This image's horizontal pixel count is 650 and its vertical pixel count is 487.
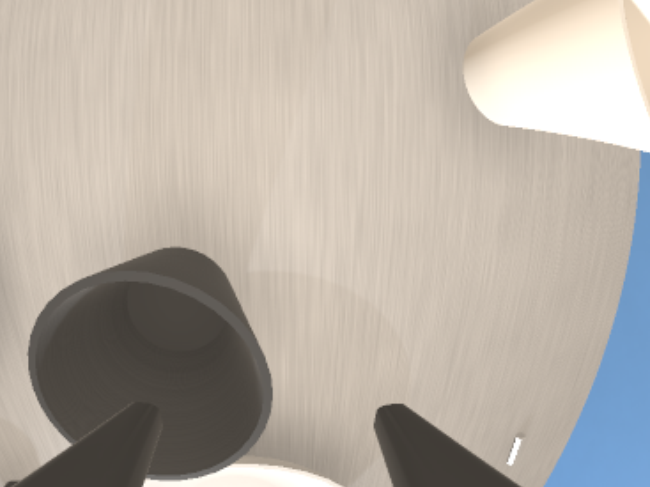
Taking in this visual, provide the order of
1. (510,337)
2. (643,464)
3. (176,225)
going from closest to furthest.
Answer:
1. (176,225)
2. (510,337)
3. (643,464)

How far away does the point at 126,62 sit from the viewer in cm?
14.2

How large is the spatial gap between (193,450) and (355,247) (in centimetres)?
12.1

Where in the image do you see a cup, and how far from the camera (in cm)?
(154,360), 16.2 cm

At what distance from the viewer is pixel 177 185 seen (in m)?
0.161

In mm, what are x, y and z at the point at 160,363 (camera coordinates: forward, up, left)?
(161, -58, 79)

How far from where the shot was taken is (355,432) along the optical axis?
217 mm

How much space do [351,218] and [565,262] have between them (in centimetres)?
16.5

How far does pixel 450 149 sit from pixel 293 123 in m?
0.084

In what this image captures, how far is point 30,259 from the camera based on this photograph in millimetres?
149

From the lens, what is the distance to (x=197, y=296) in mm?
95

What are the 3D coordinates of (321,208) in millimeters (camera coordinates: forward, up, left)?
(179, 17, 2)

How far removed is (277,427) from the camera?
20.3cm

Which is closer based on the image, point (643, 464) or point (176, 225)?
point (176, 225)

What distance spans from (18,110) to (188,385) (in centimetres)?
16.2

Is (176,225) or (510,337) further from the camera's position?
(510,337)

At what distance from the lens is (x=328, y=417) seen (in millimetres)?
209

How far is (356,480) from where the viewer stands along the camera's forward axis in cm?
23.0
